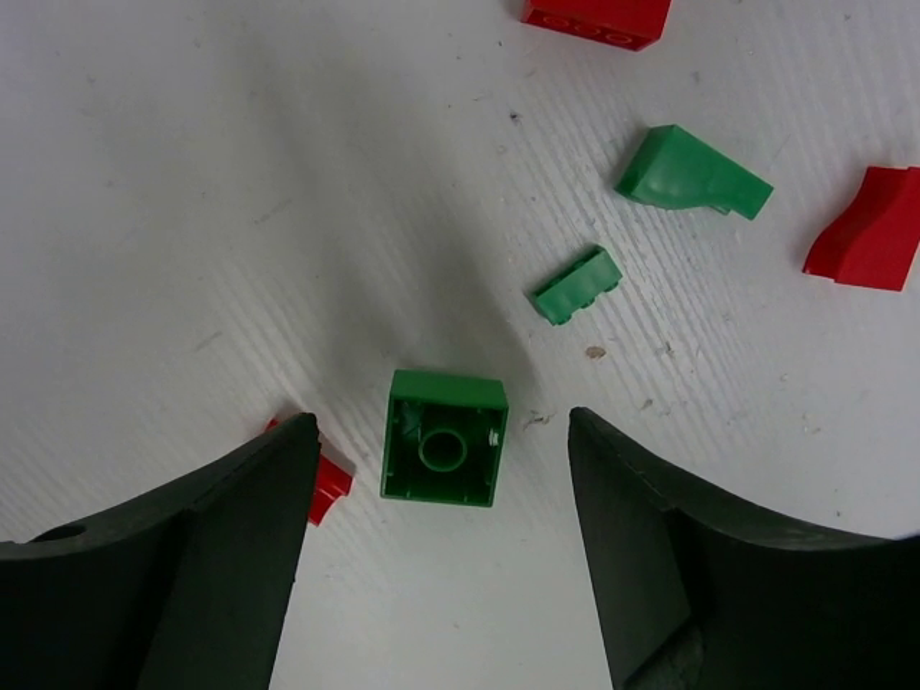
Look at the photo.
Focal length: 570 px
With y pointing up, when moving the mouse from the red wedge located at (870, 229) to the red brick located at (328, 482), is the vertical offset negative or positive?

negative

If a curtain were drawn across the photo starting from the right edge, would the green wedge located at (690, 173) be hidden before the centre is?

yes

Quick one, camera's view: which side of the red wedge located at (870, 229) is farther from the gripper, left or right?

right

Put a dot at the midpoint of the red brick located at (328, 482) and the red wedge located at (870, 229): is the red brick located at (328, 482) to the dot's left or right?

left

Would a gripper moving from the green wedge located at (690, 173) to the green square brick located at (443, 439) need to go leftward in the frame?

yes

